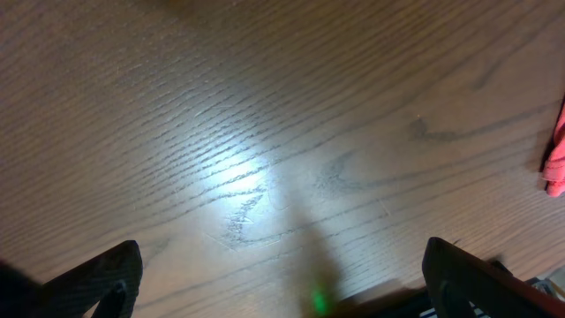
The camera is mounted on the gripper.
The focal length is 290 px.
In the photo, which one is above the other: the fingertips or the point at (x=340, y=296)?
The fingertips.
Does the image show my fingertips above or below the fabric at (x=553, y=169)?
Below.
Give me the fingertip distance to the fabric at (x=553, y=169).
Approx. 0.28 meters.
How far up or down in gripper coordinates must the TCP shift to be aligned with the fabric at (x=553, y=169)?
Down 0.04 meters.
